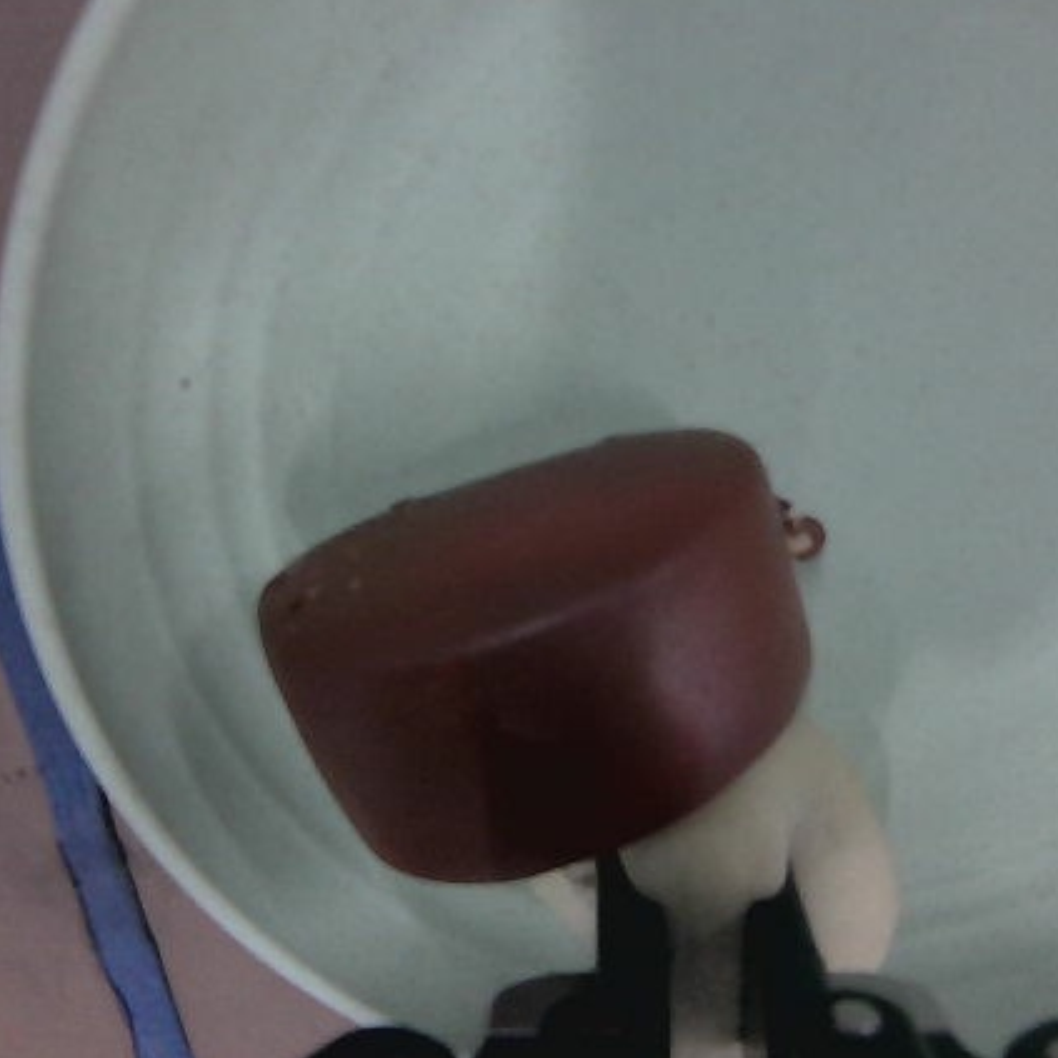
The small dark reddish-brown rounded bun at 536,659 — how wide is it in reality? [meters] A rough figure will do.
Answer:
0.06
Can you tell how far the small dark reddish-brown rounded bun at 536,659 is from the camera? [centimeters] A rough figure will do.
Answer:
12
